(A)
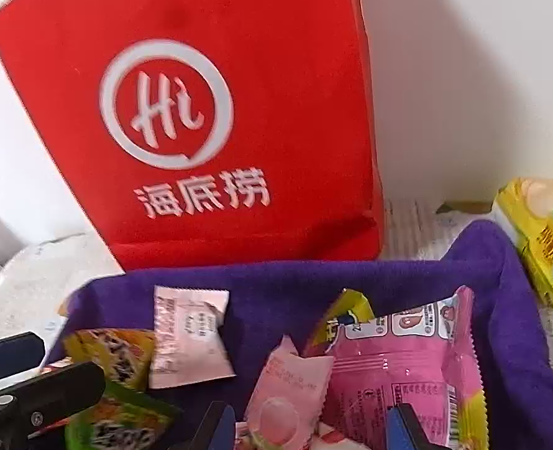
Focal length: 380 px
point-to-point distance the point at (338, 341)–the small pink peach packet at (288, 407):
4.1 cm
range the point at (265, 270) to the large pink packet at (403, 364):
12.2 cm
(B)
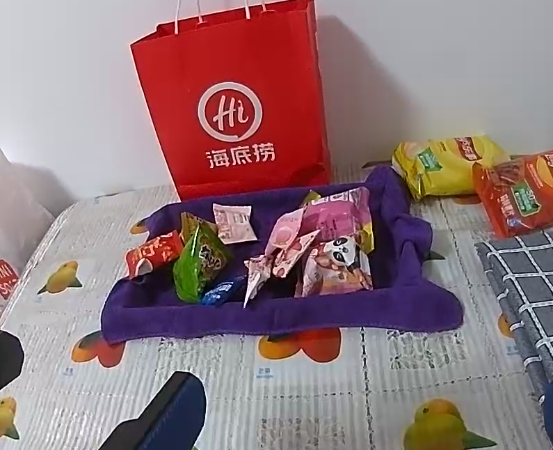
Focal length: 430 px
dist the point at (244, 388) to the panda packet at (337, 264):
15.6 cm
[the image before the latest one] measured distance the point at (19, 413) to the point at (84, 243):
36.9 cm
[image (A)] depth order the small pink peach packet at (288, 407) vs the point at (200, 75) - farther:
the point at (200, 75)
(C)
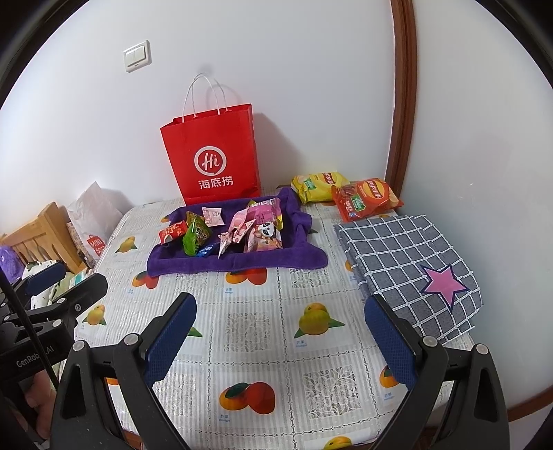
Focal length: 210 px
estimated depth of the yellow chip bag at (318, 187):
57.4 cm
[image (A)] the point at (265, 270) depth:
25.7 cm
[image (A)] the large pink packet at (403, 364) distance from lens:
15.8 cm
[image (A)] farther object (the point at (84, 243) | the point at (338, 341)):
the point at (84, 243)
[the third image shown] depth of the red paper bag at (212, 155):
48.4 cm
